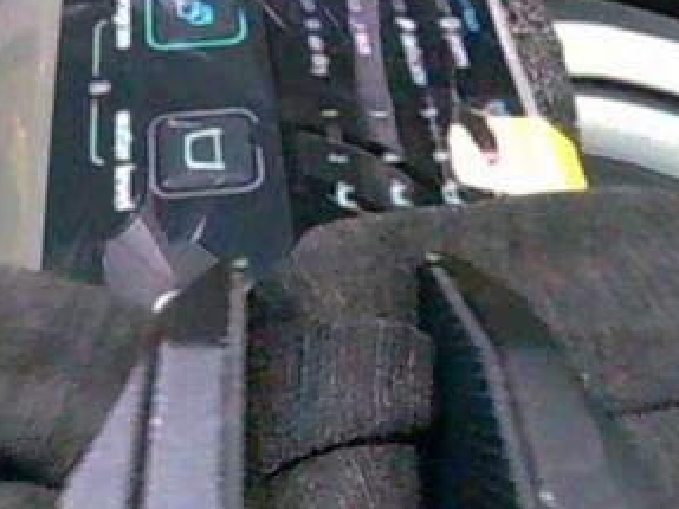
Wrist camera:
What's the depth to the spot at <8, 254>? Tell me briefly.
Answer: Relative to the camera, the spot at <8, 254> sits at a depth of 14 centimeters.
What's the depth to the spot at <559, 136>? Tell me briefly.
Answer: Relative to the camera, the spot at <559, 136> sits at a depth of 17 centimeters.
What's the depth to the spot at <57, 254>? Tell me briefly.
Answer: Relative to the camera, the spot at <57, 254> sits at a depth of 14 centimeters.
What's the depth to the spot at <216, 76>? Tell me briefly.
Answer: Relative to the camera, the spot at <216, 76> sits at a depth of 16 centimeters.
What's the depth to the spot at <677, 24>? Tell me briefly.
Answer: Relative to the camera, the spot at <677, 24> sits at a depth of 44 centimeters.
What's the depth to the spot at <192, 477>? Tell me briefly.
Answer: Relative to the camera, the spot at <192, 477> sits at a depth of 8 centimeters.
